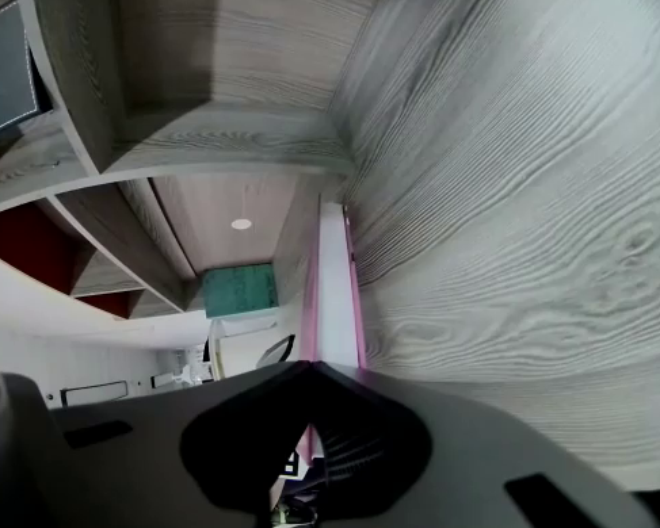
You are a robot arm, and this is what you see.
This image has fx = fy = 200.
The photo places pixel (x=232, y=153) at a depth of 16.9 cm.
Of pixel (x=453, y=274) and pixel (x=485, y=140), the more remote from the camera is pixel (x=453, y=274).
Along the camera's viewing axis, pixel (x=170, y=190) is 29.5 cm out.
In camera coordinates, pixel (x=485, y=339) has a depth of 12.0 cm.
Comparing how far pixel (x=446, y=221) and pixel (x=480, y=178) are from the camera, the farther is pixel (x=446, y=221).
The distance separating pixel (x=480, y=178) and pixel (x=170, y=190) is roughly 43.2 cm.
Pixel (x=485, y=339) lies at a distance from pixel (x=446, y=221) of about 8.7 cm.
